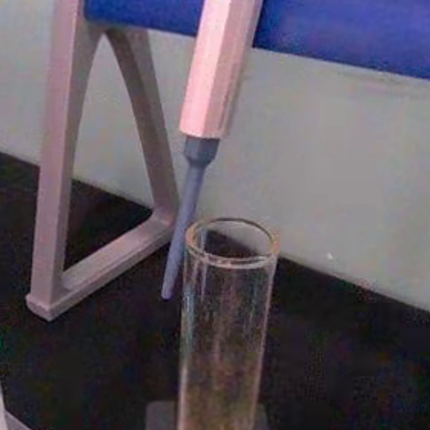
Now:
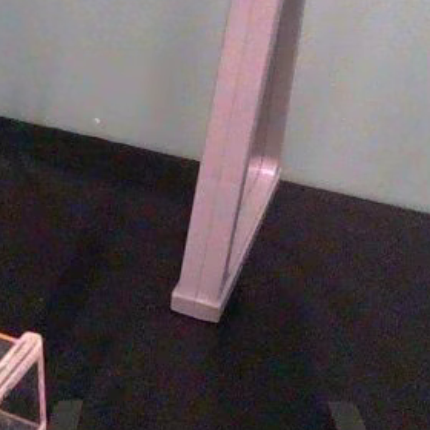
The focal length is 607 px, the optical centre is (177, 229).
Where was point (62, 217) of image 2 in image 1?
[294, 376]
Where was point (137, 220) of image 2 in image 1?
[368, 388]
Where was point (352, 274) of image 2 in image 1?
out of view
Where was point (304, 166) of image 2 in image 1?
out of view
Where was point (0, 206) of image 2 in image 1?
hidden
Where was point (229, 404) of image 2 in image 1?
out of view
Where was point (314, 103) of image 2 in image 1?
out of view
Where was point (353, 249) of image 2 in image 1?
out of view
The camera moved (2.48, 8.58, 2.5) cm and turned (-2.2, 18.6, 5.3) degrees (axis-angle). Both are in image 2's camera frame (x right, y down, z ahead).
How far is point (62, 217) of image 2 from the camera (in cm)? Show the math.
Same point in image 1: (294, 376)
Lens distortion: small
With the camera's turn undone = (294, 376) rotated by (2.2, -18.6, -5.3) degrees = (107, 348)
Shift in y = 348 − 217 = 131 px
Pixels from centre = 348 − 229 = 119 px
Depth = (focal length × move down − pixels from centre × move ahead) ÷ shift = (607 × 8.58 − 119 × 2.5) ÷ 131 = (5208.06 − 297.5) ÷ 131 = 4910.56 ÷ 131 = 37.5 cm
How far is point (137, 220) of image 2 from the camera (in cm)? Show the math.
Same point in image 1: (368, 388)
Lens distortion: small
With the camera's turn undone = (368, 388) rotated by (2.2, -18.6, -5.3) degrees = (176, 348)
Shift in y = 348 − 220 = 128 px
Pixels from centre = 348 − 229 = 119 px
Depth = (focal length × move down − pixels from centre × move ahead) ÷ shift = (607 × 8.58 − 119 × 2.5) ÷ 128 = (5208.06 − 297.5) ÷ 128 = 4910.56 ÷ 128 = 38.4 cm
